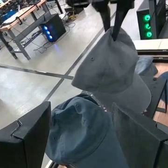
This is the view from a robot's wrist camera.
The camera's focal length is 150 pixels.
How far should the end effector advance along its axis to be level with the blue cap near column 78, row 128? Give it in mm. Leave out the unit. 207
